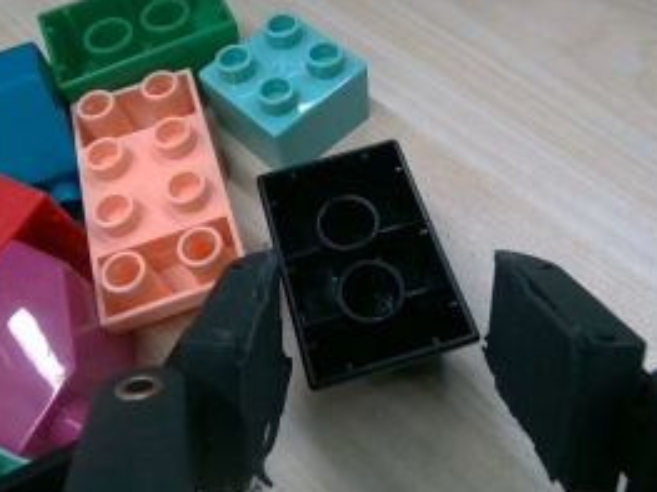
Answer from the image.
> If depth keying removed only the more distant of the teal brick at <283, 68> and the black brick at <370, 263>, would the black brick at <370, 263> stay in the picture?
yes
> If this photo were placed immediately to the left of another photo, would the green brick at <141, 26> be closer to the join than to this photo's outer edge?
no
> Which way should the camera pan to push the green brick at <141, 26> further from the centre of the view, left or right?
right
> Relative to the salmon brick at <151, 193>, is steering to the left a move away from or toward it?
toward
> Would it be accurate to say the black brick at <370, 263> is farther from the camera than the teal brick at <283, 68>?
no
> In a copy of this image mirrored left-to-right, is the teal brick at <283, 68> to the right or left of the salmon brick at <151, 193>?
left
